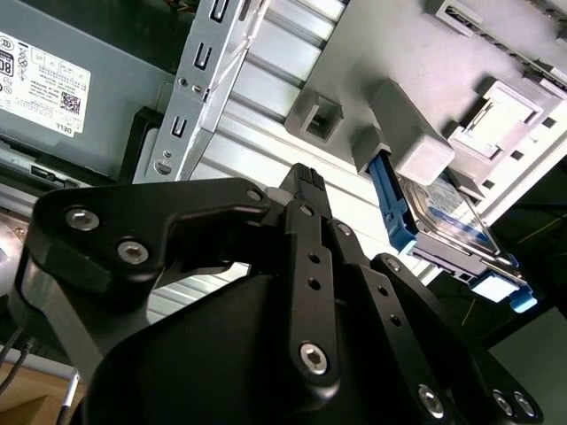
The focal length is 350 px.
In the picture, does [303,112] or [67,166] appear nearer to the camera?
[67,166]

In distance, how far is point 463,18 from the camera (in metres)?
0.267

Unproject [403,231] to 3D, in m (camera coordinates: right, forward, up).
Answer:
(0.079, 0.230, -0.014)

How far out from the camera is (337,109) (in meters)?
0.321

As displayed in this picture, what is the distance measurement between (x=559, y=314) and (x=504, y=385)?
1878mm

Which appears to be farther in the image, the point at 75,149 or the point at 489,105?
the point at 489,105

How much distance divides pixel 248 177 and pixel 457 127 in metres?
0.217

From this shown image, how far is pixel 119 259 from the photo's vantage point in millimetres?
69

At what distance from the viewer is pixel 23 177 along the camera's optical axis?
20.6cm

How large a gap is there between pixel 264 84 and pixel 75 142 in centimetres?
18.5

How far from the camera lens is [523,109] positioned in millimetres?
318

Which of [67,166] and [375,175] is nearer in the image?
[67,166]

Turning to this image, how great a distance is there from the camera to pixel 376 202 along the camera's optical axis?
0.403 m

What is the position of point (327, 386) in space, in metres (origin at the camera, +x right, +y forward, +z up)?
(0.008, 0.060, -0.030)

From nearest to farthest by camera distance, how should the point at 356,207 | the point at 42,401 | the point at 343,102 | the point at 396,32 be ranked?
1. the point at 396,32
2. the point at 343,102
3. the point at 356,207
4. the point at 42,401

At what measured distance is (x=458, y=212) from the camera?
28.7 cm

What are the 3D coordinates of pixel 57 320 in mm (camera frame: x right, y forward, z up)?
(-46, 71, -22)

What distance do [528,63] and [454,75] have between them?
2.16 inches

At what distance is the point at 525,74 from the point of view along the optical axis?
30.6 centimetres

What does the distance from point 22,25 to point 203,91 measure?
95 millimetres

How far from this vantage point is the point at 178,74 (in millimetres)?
164

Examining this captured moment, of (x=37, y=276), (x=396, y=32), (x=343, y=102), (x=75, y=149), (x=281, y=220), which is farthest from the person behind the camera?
(x=343, y=102)

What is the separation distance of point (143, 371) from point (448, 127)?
0.353 meters
